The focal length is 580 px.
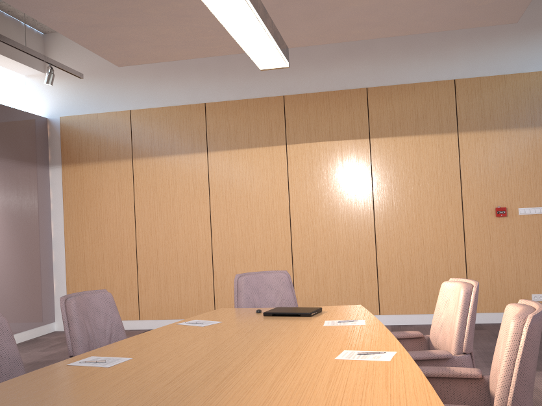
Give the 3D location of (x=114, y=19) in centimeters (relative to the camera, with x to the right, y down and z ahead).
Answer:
(-129, -152, 479)

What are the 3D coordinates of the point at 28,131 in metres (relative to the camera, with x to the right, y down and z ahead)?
(-3.28, -0.96, 7.83)

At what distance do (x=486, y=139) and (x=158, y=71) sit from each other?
4424mm

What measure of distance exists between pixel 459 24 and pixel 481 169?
2.31 metres

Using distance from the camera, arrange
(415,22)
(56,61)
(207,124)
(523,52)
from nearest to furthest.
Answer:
(415,22) → (56,61) → (523,52) → (207,124)

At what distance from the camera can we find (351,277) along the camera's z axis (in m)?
7.36

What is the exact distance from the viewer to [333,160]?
7447 mm

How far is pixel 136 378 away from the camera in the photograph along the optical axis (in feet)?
7.37

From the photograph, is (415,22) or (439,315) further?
(415,22)

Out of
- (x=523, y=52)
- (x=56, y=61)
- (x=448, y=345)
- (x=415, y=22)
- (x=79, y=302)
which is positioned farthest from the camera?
(x=523, y=52)

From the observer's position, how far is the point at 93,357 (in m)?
2.68

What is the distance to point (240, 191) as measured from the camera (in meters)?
7.68

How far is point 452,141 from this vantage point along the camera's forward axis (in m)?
7.15

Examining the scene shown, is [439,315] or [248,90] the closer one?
[439,315]

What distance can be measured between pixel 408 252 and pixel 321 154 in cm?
167

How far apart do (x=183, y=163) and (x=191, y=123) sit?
0.55 metres

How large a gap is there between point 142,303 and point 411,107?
14.6ft

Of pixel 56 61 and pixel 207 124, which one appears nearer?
pixel 56 61

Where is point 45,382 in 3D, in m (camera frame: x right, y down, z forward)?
(-0.88, 0.70, 2.25)

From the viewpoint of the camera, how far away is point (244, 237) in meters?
7.65

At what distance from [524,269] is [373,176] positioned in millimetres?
2143

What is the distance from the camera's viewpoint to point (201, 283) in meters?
7.75

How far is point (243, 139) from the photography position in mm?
7699
